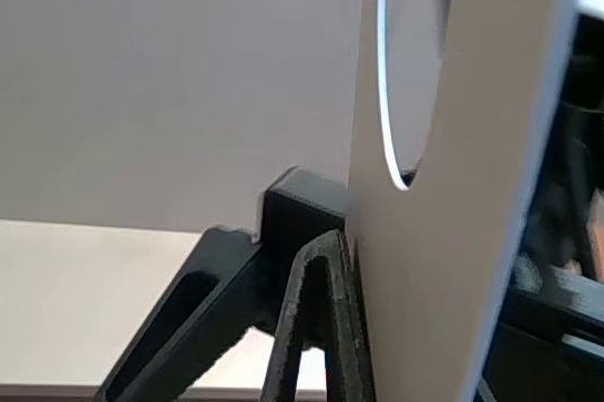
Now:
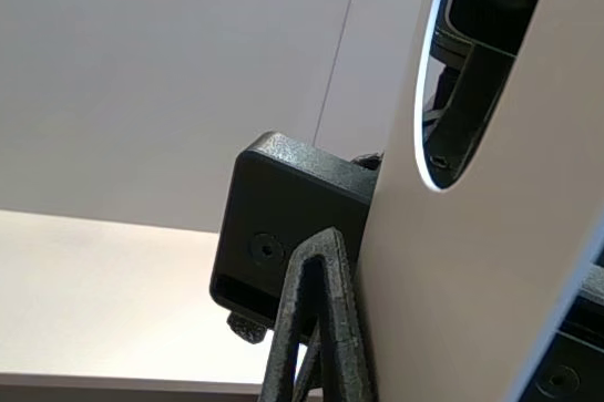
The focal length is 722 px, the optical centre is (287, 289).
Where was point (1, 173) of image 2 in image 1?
[62, 189]
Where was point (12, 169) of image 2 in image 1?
[72, 185]
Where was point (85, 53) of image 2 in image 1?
[139, 70]
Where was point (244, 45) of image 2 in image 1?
[292, 54]
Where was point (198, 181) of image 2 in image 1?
[251, 188]
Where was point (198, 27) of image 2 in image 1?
[247, 38]
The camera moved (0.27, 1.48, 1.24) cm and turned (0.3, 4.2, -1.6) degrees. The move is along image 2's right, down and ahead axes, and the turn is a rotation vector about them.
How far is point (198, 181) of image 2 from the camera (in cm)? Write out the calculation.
Match in image 1: (251, 188)
Lens distortion: small
Corrected for the turn = (251, 188) rotated by (-0.3, -4.2, 1.6) degrees = (201, 190)
Shift in y = 190 - 181 = 9 px, too small to triangulate
Estimated depth ≈ 119.0 cm
